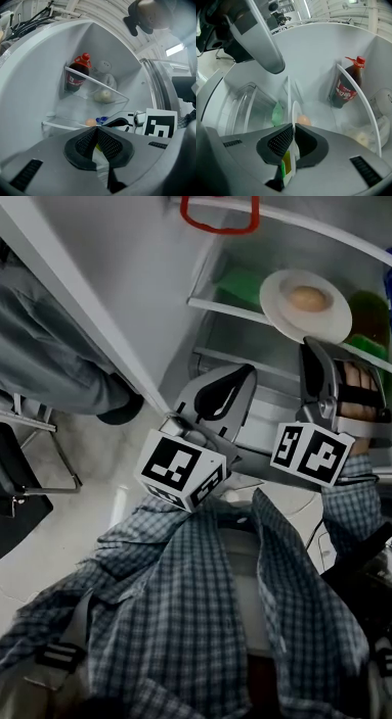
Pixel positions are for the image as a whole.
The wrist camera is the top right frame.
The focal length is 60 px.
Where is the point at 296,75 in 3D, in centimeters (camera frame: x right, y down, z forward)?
(1.0, -9.0, 22.2)

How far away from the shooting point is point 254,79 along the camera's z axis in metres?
0.212

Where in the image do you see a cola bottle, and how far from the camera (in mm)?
[347,83], 158 mm

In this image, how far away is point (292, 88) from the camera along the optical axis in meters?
0.281

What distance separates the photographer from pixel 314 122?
34.9cm

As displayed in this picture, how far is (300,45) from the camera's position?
129mm

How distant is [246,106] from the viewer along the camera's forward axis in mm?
182

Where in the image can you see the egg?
(303,120)

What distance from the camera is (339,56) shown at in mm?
149

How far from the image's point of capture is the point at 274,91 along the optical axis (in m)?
0.290

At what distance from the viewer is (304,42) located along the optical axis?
0.404 feet

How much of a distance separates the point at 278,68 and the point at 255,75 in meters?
0.199

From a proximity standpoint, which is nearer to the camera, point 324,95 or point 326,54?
point 326,54

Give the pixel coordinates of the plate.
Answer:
(295,111)

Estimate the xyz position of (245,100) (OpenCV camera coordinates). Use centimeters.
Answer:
(-18.5, 1.2, 18.6)

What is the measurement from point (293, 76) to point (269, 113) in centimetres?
35.5

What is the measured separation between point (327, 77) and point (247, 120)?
0.373m

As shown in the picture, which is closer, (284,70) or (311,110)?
(284,70)

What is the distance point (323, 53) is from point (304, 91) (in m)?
0.196

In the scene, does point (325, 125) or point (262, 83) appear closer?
point (262, 83)
